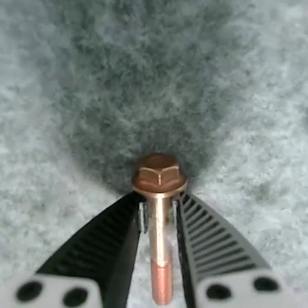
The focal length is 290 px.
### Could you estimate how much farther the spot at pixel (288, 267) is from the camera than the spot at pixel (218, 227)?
2.1 in

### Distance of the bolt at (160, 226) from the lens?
4.8 in

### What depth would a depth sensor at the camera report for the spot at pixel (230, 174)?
5.3 in

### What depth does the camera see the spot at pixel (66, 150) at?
4.8 in

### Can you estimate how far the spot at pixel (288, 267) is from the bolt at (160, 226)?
3.3 in

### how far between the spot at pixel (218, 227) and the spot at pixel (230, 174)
1.5 in

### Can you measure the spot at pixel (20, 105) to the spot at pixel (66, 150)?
1.0 in

